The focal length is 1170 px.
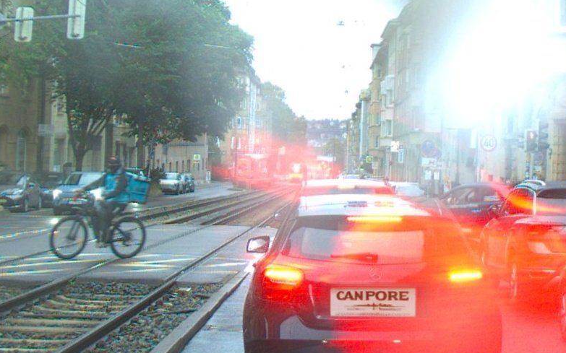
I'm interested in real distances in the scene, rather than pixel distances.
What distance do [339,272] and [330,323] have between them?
1.06 ft

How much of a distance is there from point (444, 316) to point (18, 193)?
127 ft

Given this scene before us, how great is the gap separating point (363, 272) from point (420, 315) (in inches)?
17.8

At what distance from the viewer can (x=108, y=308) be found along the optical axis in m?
14.9

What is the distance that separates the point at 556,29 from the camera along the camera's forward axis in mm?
34709

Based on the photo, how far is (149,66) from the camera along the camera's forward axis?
55.9 metres

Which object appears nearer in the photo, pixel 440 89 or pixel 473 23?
pixel 473 23

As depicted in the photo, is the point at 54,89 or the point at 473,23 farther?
the point at 54,89

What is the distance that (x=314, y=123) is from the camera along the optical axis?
302 inches

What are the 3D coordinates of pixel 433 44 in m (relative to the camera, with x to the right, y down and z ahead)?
(9.40, -7.87, 72.46)

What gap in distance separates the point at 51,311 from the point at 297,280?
7.51 metres

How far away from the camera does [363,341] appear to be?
7.51 meters

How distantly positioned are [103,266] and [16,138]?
4257cm

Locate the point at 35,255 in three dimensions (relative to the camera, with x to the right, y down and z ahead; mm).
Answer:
(-4450, 1369, 21402)

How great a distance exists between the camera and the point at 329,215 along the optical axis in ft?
25.2

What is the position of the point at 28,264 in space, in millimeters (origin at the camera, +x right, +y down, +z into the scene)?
(-4059, 1352, 19041)

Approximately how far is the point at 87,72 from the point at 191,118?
23.2 metres

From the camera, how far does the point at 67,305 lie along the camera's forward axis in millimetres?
15193

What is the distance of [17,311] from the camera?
1396cm

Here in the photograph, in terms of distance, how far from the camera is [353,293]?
24.7 feet
